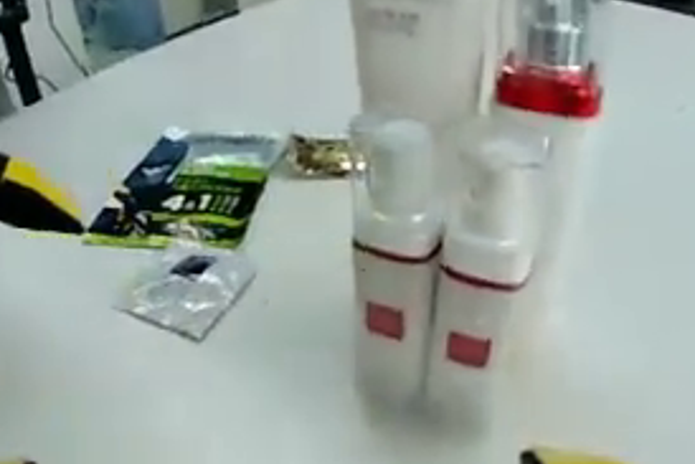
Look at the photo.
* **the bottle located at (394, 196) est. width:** 3 cm
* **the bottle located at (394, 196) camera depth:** 15 cm
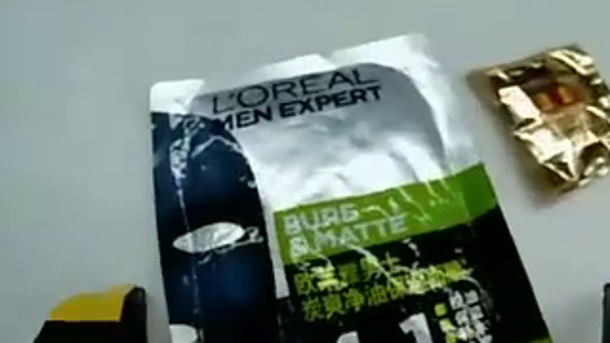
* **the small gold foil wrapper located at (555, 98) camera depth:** 15 cm
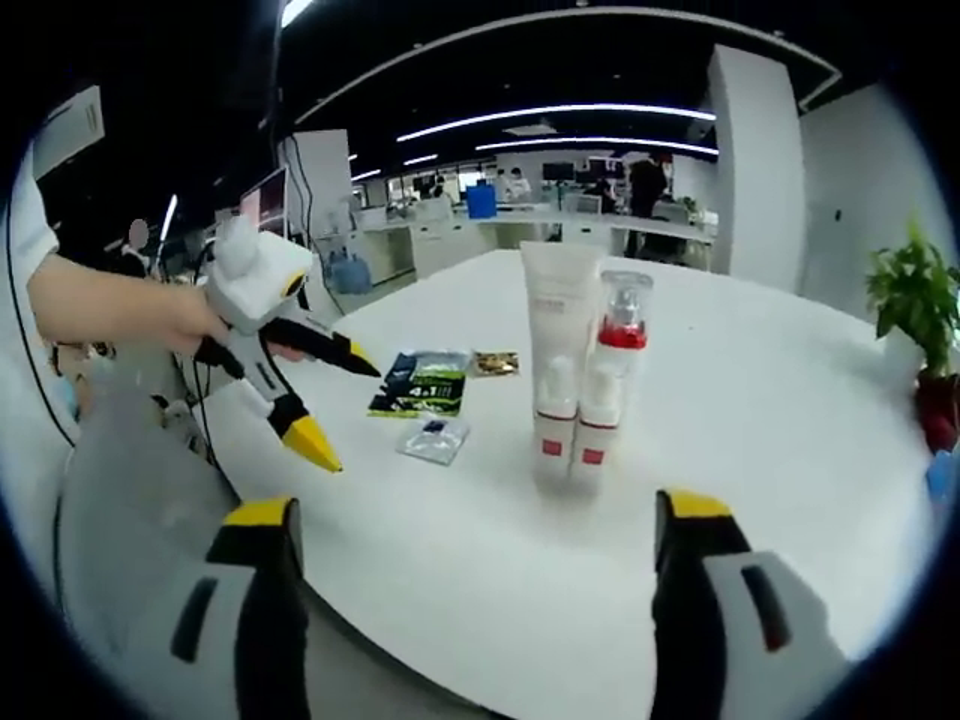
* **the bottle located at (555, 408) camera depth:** 20 cm
